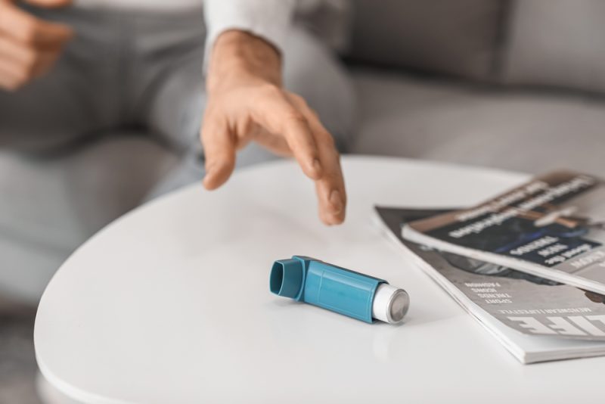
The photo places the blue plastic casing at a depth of 73.4 centimeters.
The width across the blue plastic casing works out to 2.7 centimeters.
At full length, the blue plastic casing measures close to 6.7 centimeters.
